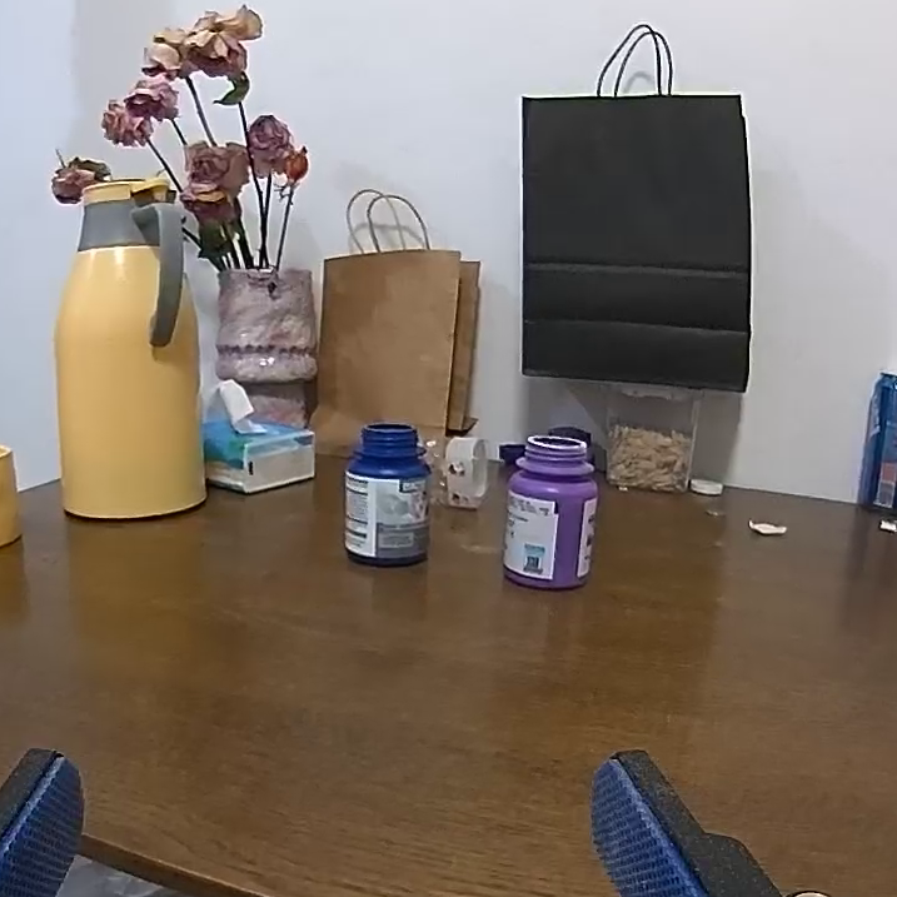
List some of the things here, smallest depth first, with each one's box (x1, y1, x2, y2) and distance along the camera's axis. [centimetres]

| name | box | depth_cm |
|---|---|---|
| purple bottle | [504, 435, 599, 589] | 49.7 |
| dark blue bottle | [344, 423, 430, 567] | 54.2 |
| yellow thermos jug | [55, 179, 206, 519] | 63.0 |
| black paper bag | [522, 31, 752, 390] | 71.2 |
| tissue box | [203, 418, 315, 494] | 78.0 |
| brown paper bag | [312, 189, 480, 453] | 89.6 |
| flower vase | [216, 269, 317, 425] | 91.9 |

